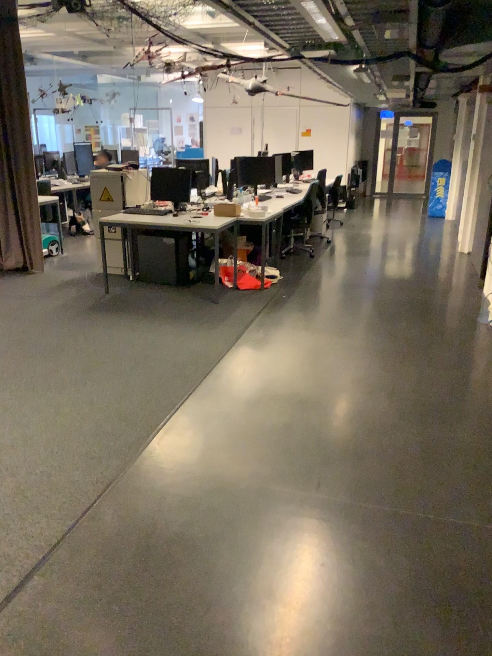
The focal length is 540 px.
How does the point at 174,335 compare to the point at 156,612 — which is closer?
the point at 156,612

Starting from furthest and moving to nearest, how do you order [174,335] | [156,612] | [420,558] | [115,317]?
[115,317], [174,335], [420,558], [156,612]

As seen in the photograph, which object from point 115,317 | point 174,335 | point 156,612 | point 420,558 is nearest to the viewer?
point 156,612

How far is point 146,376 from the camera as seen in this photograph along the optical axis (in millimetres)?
3510

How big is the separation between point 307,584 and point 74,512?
3.26 ft

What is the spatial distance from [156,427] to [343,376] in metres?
1.31

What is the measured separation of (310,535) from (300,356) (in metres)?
1.87

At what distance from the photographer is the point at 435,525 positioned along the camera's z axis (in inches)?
85.9

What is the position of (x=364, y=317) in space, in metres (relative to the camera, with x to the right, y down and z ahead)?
(1.03, -0.03, 4.70)

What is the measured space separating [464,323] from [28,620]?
3825 mm

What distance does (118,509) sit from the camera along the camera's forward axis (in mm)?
2266

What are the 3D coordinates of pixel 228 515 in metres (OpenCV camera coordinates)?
(-0.07, 0.80, 2.25)

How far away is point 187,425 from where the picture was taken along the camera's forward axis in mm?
2934

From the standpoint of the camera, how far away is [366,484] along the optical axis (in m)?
2.45

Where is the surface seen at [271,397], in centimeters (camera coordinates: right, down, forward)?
(16, 46, 327)

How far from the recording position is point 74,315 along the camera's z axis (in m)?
4.70

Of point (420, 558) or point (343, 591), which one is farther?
point (420, 558)

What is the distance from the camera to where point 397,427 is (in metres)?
2.92

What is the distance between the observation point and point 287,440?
2.81m

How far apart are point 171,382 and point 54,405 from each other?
72 cm

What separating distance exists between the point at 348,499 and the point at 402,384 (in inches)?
50.2

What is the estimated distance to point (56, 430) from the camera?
2.87 m

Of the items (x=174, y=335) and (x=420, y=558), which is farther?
(x=174, y=335)
